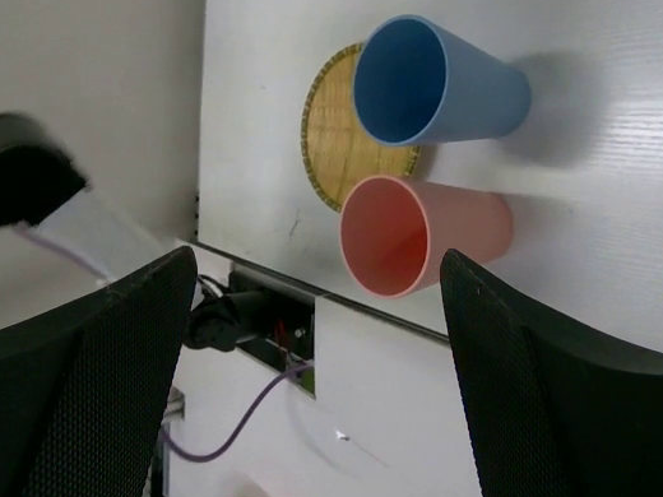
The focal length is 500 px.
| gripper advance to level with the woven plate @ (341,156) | 31 centimetres |
